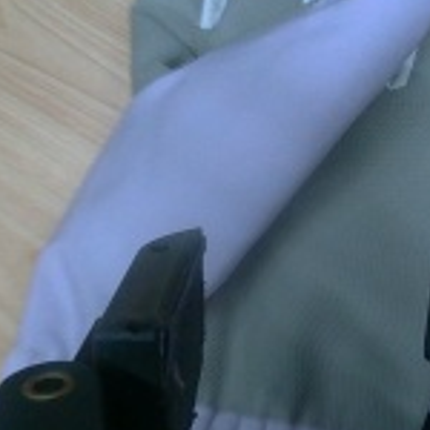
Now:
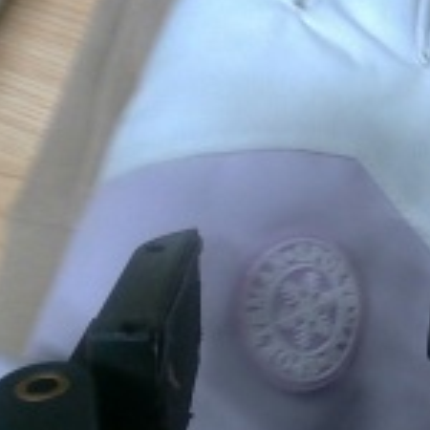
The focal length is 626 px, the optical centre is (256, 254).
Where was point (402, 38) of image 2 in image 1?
out of view
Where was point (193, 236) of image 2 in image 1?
moved
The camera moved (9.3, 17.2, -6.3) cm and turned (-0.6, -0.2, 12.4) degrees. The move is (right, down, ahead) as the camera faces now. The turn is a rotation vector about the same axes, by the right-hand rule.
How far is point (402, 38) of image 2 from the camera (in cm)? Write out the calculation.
In image 1: out of view, so can't triangulate
Estimated depth: about 13.9 cm
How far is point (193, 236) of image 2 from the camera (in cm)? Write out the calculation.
In image 1: it moved, so can't triangulate
Estimated depth: about 11.6 cm
